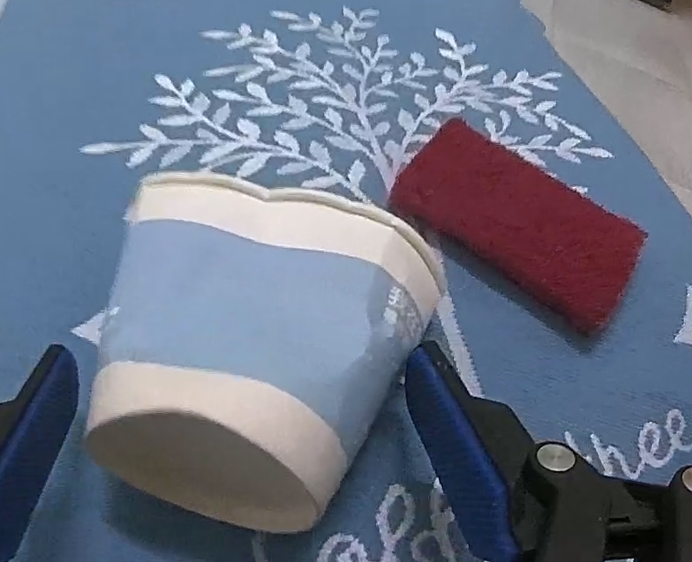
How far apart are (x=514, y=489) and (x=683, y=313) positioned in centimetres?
13.0

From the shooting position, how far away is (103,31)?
0.759 ft

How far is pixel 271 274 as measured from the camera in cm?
11.5

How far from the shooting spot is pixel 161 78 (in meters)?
0.212

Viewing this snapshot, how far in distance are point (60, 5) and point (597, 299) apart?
0.983 ft

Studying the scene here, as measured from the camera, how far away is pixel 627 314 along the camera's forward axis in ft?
0.542

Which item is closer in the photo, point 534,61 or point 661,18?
point 534,61

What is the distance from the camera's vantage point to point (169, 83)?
210 millimetres

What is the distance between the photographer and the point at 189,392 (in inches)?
3.57

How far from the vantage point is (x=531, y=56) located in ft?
0.830

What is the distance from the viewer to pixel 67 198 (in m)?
0.167

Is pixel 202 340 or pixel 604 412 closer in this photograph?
pixel 202 340

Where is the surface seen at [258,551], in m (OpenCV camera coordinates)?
(-0.018, 0.064, 0.114)

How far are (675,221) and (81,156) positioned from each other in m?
0.237

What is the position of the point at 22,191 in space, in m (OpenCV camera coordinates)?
(-0.114, -0.030, 0.166)

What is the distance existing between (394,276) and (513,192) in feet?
0.239

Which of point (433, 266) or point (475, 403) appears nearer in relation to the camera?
point (475, 403)
